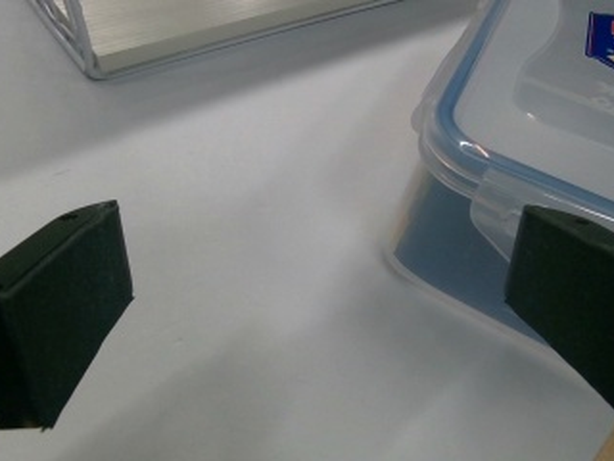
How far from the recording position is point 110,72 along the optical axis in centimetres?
21.0

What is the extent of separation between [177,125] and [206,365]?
120 millimetres

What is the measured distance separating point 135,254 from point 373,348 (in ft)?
0.305

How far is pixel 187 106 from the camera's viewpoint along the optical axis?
8.24 inches

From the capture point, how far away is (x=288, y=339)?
0.466ft

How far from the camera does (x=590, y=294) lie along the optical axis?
3.02 inches

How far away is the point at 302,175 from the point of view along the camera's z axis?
19.1 centimetres

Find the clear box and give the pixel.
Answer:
(574, 116)

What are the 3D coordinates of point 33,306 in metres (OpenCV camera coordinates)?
(-0.043, 0.012, 0.063)

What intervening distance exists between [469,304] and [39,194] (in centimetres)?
17.5

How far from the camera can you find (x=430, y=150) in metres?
0.130

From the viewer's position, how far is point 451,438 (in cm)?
13.0

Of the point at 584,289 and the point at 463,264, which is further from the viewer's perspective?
the point at 463,264

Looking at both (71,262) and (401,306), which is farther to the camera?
(401,306)

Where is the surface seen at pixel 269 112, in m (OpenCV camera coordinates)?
(-0.020, -0.061, 0.216)

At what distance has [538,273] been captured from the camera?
8.9 centimetres

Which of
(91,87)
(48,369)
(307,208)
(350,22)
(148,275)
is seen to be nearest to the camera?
(48,369)

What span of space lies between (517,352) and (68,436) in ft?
0.488
